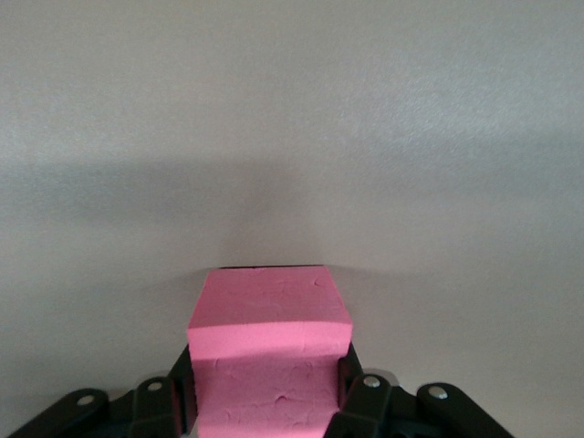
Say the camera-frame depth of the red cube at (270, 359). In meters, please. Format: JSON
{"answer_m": 0.125}

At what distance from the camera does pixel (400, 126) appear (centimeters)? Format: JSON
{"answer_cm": 17.1}

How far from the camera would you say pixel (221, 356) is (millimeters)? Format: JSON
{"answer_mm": 123}

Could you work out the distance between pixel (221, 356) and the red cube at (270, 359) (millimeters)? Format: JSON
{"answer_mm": 17}

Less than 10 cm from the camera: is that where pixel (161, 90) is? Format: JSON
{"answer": false}

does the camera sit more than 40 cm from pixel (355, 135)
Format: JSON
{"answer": false}

